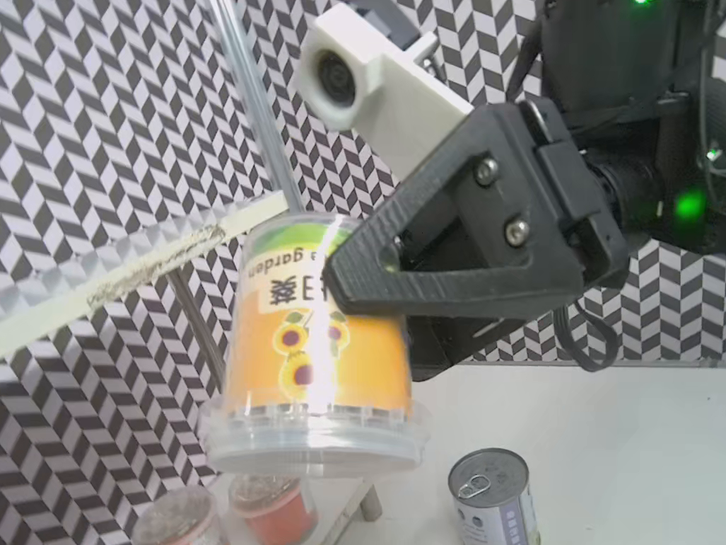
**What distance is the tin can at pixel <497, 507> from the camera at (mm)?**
373 millimeters

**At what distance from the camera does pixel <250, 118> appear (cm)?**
86.9 centimeters

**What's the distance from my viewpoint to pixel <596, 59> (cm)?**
21.8 centimeters

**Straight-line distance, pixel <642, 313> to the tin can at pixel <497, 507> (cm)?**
43.9 centimeters

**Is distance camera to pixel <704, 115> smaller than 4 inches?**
no

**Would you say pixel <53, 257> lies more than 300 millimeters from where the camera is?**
yes

